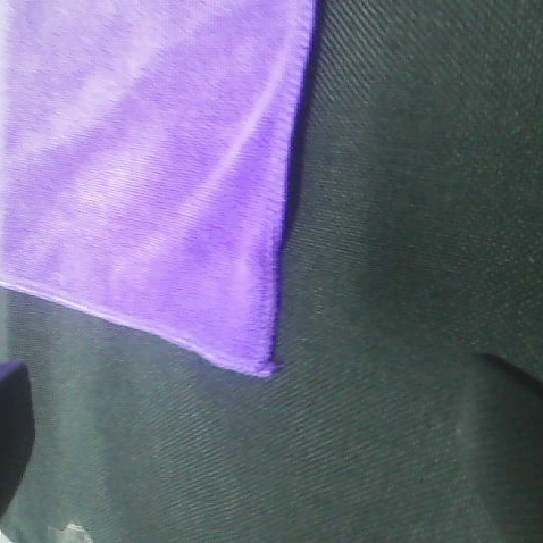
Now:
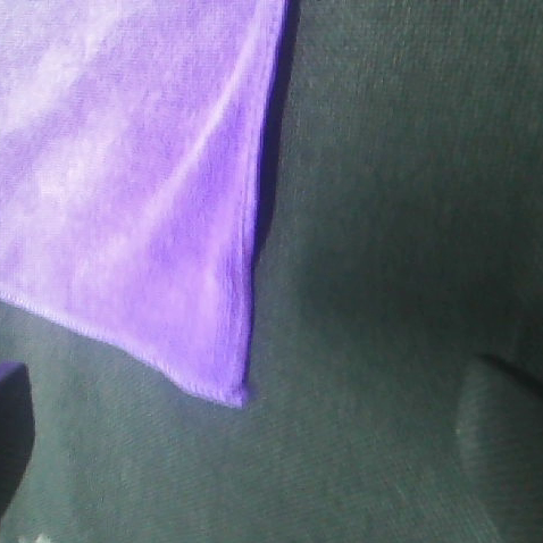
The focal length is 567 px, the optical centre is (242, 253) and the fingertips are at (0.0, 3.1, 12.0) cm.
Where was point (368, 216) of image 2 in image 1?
[382, 207]
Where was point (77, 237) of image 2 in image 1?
[116, 238]
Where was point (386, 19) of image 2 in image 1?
[396, 47]
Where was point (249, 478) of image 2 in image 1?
[276, 442]
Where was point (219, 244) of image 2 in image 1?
[251, 236]
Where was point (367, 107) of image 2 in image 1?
[381, 117]
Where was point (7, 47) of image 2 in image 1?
[53, 73]
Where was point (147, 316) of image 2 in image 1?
[182, 303]
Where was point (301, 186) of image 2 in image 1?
[324, 185]
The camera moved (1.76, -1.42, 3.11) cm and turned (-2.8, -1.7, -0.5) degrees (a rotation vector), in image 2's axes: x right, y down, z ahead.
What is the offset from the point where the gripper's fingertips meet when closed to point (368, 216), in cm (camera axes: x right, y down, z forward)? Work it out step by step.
Same point in image 1: (382, 207)
Lens distortion: small
Without the rotation = (382, 207) rotated by (2.8, 1.7, 0.5) degrees = (401, 180)
Parallax in y = 180 - 216 = -36 px
Pixels from centre = 180 - 253 = -73 px
Depth = (focal length × move down - pixels from centre × move ahead) / parallax = (567 × (-1.42) - (-73) × 3.11) / (-36) = (-805.14 - (-227.03)) / (-36) = -578.11 / (-36) = 16.1 cm
Right of the camera = (x - centre x) × depth / focal length = (368 - 242) × 16.1 / 567 = 3.6 cm
Down from the camera = (y - centre y) × depth / focal length = (216 - 253) × 16.1 / 567 = -1.1 cm
Offset = (right, down, depth) - fingertips = (3.6, -1.1, 16.1) - (0.0, 3.1, 12.0) = (3.6, -4.2, 4.1) cm
Between the fingers? no
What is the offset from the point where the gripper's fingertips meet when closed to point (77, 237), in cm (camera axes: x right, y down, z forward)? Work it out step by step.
Same point in image 1: (116, 238)
Lens distortion: small
Without the rotation = (116, 238) rotated by (2.8, 1.7, 0.5) degrees = (134, 209)
Parallax in x = 134 - 77 = 57 px
Pixels from centre = 134 - 242 = -108 px
Depth = (focal length × move right - pixels from centre × move ahead) / parallax = (567 × 1.76 - (-108) × 3.11) / 57 = (997.92 - (-335.88)) / 57 = 1333.8 / 57 = 23.4 cm
Right of the camera = (x - centre x) × depth / focal length = (77 - 242) × 23.4 / 567 = -6.8 cm
Down from the camera = (y - centre y) × depth / focal length = (237 - 253) × 23.4 / 567 = -0.7 cm
Offset = (right, down, depth) - fingertips = (-6.8, -0.7, 23.4) - (0.0, 3.1, 12.0) = (-6.8, -3.8, 11.4) cm
Between the fingers? no
